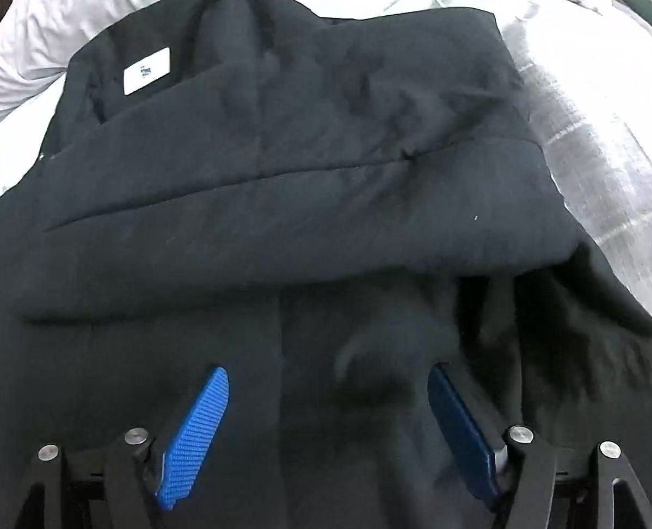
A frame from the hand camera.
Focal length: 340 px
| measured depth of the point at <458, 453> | 79 mm |
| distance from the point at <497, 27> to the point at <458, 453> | 246 mm |
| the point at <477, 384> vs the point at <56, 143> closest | the point at <477, 384> |
